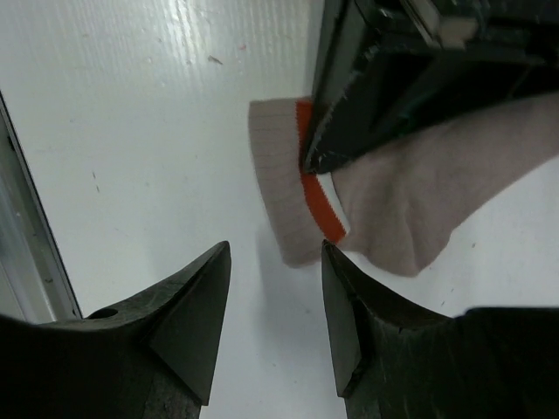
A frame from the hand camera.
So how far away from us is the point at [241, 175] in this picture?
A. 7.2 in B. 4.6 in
A
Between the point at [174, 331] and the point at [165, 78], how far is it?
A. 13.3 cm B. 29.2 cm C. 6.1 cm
A
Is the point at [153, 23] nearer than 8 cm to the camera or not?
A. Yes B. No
B
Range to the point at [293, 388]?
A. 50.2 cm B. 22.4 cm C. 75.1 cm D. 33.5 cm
B
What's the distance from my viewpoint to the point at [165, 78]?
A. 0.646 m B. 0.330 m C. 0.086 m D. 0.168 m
D
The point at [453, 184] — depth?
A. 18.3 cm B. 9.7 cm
A
